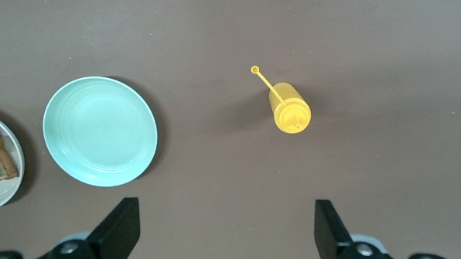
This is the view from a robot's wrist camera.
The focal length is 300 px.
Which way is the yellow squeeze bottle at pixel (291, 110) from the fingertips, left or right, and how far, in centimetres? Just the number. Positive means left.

-6.5

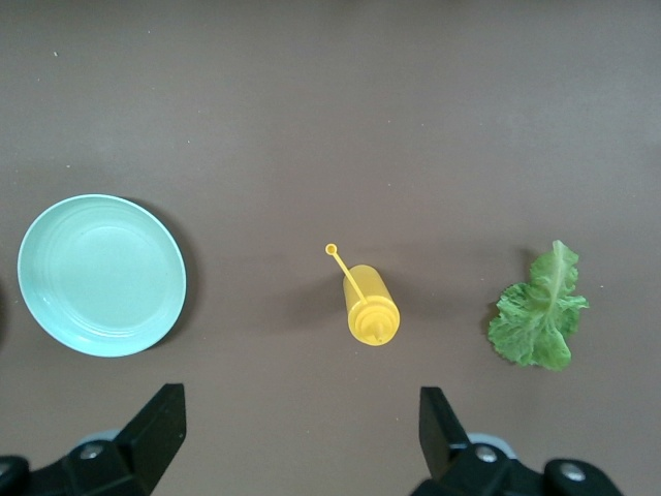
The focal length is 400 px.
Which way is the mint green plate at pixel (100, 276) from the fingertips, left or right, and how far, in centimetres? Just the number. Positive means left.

27.5

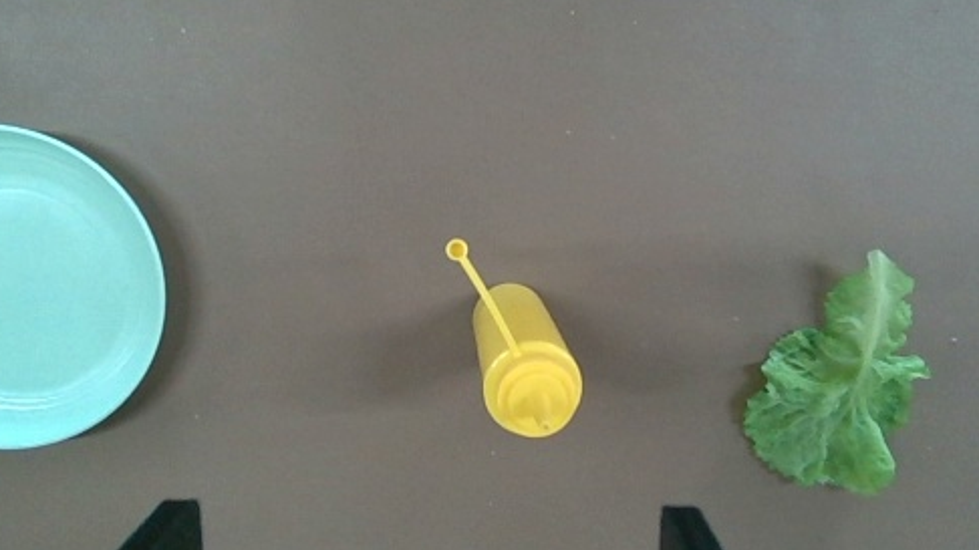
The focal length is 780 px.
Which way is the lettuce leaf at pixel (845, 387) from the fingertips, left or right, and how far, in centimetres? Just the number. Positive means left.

-24.7

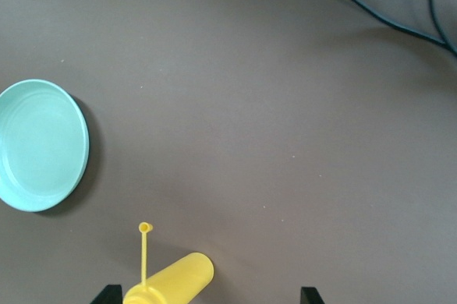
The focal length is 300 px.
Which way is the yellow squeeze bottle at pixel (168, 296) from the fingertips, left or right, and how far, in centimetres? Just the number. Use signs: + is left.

5.0

